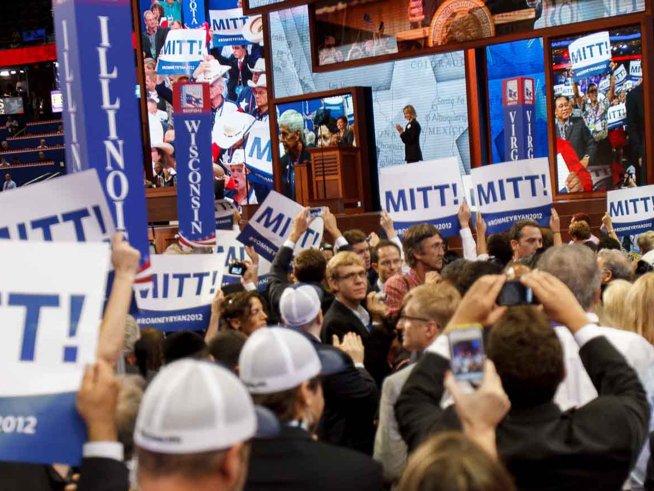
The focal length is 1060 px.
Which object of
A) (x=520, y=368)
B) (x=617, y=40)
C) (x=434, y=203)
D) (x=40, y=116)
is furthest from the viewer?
(x=40, y=116)

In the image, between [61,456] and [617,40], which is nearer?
[61,456]

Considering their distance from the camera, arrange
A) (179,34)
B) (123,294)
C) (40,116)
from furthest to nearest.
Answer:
(40,116) > (179,34) > (123,294)

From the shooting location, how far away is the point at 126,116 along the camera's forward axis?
13.9 feet

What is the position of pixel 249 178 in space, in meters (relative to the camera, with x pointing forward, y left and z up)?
(19.96, 1.45, 1.25)

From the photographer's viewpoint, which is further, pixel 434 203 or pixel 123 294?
pixel 434 203

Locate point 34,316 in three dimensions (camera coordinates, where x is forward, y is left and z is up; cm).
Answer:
(247, 67, -16)

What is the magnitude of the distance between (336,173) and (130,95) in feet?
36.7

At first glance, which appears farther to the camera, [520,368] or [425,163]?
[425,163]

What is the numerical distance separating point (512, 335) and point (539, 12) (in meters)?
11.6

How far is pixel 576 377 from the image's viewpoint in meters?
2.89

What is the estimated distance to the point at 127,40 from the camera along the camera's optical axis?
4.26 meters

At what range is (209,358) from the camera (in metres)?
3.56

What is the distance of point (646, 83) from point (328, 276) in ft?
28.5

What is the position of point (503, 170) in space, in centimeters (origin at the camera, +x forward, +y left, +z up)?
(771, -128, 55)

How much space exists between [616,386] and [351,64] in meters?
12.9

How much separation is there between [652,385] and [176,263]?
326cm

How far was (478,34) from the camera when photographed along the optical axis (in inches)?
535

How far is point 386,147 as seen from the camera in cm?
1706

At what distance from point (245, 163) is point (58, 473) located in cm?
1717

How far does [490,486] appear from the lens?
147 cm

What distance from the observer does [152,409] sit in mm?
1770

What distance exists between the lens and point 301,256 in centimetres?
592
